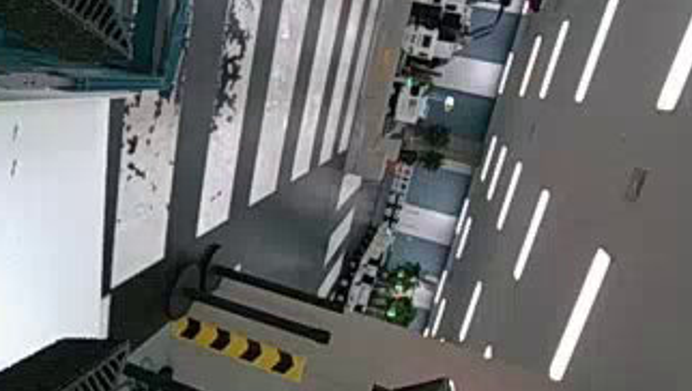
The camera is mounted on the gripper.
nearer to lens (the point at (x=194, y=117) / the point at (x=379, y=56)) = the point at (x=194, y=117)
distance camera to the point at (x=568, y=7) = 8.0 meters
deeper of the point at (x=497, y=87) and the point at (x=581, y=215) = the point at (x=497, y=87)
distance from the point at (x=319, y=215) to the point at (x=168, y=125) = 3.9 meters
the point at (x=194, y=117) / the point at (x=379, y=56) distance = 4.9 meters
